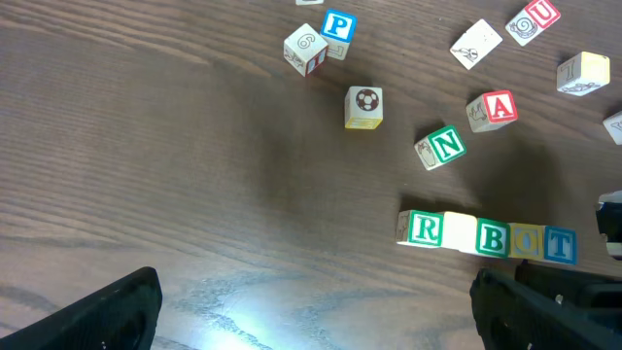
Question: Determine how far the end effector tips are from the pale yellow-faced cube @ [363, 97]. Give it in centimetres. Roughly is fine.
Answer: About 22 cm.

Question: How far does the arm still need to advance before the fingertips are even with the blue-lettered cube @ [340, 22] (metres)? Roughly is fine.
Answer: About 0.26 m.

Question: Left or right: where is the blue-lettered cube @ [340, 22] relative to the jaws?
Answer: Pretty sure it's right.

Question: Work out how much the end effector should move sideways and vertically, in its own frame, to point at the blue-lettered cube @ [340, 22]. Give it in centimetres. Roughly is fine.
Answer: Move 3 cm to the right and 7 cm up.

